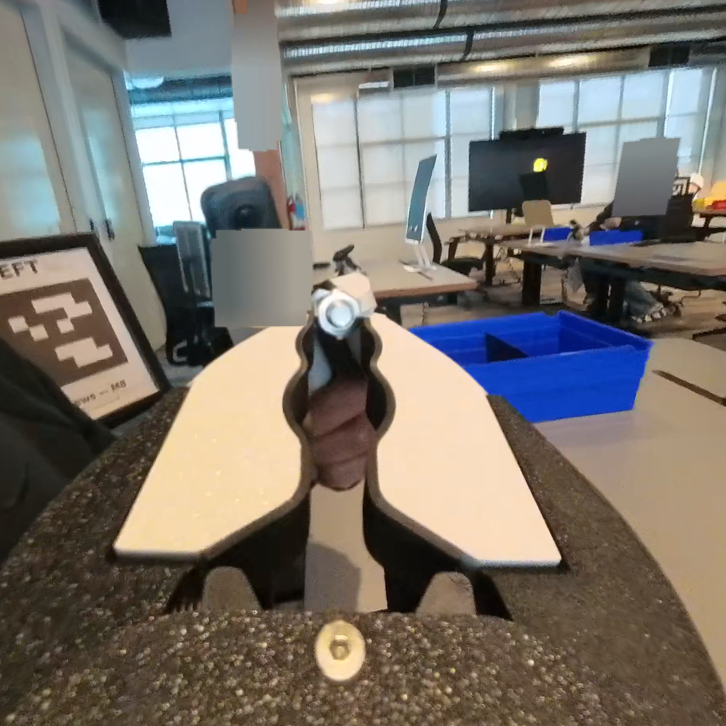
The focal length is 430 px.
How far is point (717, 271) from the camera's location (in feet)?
6.890

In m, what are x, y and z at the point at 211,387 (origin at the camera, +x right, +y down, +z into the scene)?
(-0.033, 0.005, 0.091)

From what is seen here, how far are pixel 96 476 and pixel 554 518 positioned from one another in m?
0.074

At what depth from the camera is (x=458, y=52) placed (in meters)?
4.879

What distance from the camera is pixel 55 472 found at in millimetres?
268

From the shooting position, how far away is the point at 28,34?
2399 mm

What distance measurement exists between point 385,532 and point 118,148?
441.5 centimetres

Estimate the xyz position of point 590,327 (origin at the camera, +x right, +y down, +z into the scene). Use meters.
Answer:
(0.362, -0.059, 0.720)

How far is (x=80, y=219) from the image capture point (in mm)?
2737

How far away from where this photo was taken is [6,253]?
1.923 ft

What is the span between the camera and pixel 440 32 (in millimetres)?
4715

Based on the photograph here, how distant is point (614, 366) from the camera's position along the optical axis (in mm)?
602

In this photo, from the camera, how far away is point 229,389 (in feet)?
0.297

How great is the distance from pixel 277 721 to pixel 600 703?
0.033 meters

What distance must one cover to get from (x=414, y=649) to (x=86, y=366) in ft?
2.417

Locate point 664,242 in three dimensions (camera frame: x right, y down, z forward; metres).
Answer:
(2.088, -0.856, 3.141)

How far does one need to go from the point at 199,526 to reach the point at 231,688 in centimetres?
2.4
